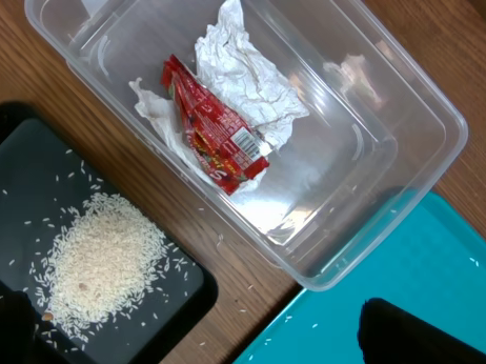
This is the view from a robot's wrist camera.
From the wrist camera view, how far is the red wrapper from the fingertips?
Answer: About 9.1 inches.
